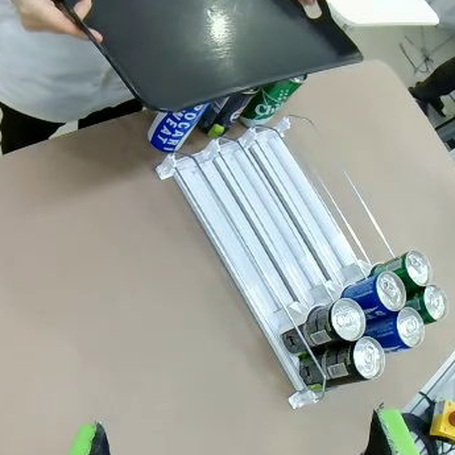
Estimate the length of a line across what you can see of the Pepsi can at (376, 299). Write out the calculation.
True size: about 5.3 cm
Opposite edges: (367, 277), (384, 316)
Size in pixels = sqrt((384 - 367)^2 + (316 - 277)^2) = 43 px
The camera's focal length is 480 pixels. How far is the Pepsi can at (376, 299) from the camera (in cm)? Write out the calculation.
Depth = focal length * true size / size in pixels = 480 * 5.3 / 43 = 59.2 cm
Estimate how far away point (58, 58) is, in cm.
59.0
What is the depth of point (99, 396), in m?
0.533
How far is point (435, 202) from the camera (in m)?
0.898
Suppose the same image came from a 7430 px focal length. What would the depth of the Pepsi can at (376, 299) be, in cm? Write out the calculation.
Depth = focal length * true size / size in pixels = 7430 * 5.3 / 43 = 915.8 cm
